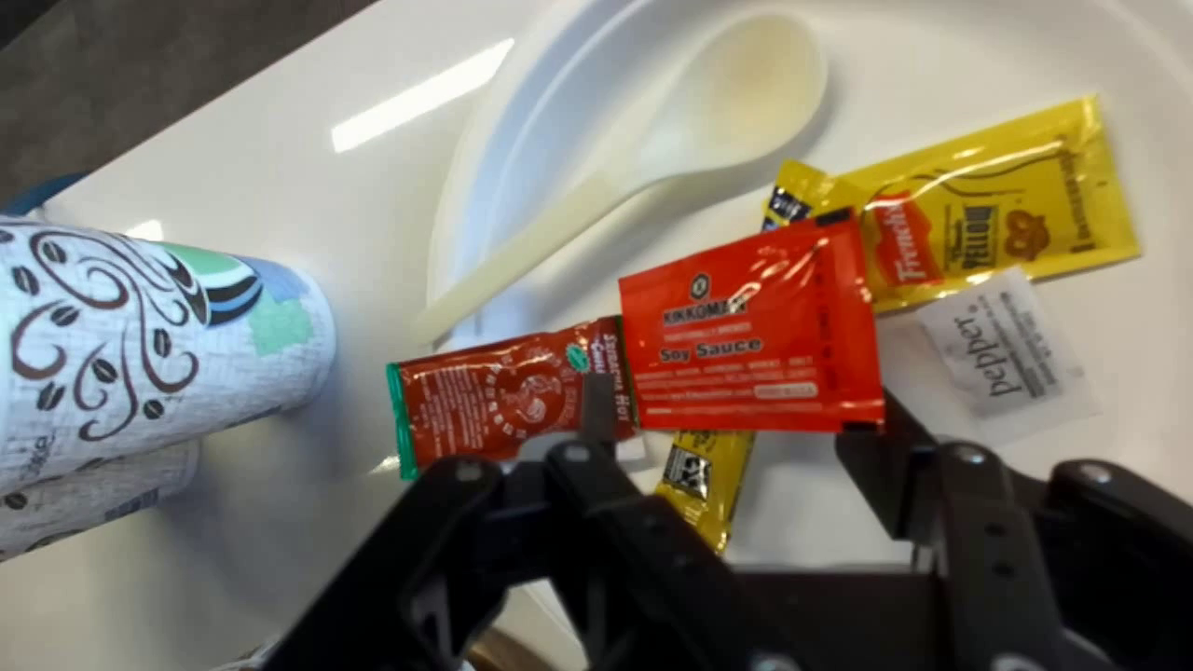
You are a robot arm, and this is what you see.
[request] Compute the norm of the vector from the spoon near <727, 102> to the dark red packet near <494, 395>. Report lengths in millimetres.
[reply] 108 millimetres
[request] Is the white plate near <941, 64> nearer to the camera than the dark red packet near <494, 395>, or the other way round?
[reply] the white plate
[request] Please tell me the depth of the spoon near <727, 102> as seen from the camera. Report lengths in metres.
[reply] 0.187 metres
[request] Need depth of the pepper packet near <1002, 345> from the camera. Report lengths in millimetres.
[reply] 164 millimetres
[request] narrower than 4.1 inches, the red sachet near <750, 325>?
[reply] yes
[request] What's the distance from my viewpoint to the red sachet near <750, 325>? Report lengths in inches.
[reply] 6.6 inches
